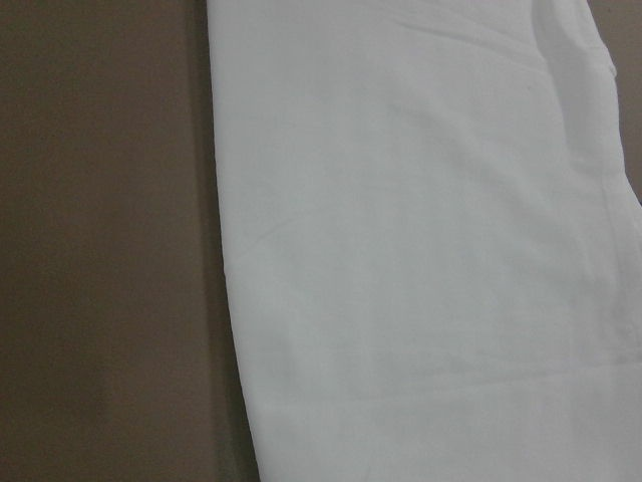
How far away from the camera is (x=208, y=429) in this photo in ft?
0.662

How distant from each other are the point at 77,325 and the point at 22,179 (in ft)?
0.210

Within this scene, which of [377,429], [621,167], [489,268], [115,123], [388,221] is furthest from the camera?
[621,167]

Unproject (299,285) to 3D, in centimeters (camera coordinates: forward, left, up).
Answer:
(23.1, 1.1, -2.1)

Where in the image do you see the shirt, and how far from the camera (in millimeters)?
(420, 251), 267 millimeters

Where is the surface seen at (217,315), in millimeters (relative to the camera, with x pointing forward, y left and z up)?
(213, 48, -33)

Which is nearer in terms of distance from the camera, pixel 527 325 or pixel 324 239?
pixel 324 239

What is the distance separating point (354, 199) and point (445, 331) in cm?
9.1

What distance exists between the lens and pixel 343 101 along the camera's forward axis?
262mm

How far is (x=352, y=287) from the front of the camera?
0.243 meters

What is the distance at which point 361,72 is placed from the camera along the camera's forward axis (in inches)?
10.69

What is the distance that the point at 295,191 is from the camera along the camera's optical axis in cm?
23.9

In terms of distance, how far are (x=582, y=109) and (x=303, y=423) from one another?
315mm

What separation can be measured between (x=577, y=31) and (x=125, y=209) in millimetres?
378

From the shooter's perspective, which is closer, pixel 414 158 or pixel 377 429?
pixel 377 429

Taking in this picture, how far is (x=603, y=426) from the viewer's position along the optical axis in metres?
0.307

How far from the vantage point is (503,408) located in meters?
0.272

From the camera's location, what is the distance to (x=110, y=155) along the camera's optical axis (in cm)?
20.7
